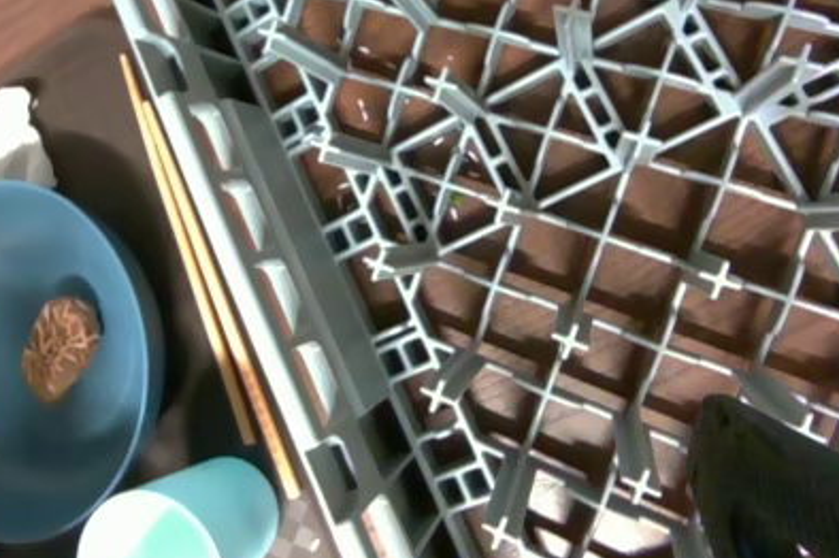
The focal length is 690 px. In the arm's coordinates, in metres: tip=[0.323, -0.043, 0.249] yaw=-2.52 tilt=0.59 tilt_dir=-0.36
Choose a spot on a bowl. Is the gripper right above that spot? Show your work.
Bowl: at (7, 250)
Where the gripper would land: (525, 302)
Gap right in the image ≈ -0.318 m
Gap up in the image ≈ 0.022 m
Image right, in the arm's axes = (cos(yaw), sin(yaw)) = (cos(-2.52), sin(-2.52)) = (-0.813, -0.582)
Image up, in the arm's axes = (-sin(yaw), cos(yaw)) = (0.582, -0.813)
Move = gap right × image right + gap up × image up = -0.318 × (-0.813, -0.582) + 0.022 × (0.582, -0.813) = (0.271, 0.167) m
Target = tip + move = (0.323, -0.043) + (0.271, 0.167) = (0.594, 0.124) m
Distance to move = √(0.271² + 0.167²) = 0.318 m
Lined up (within 0.02 m)? 0.318 ≥ 0.02, so no
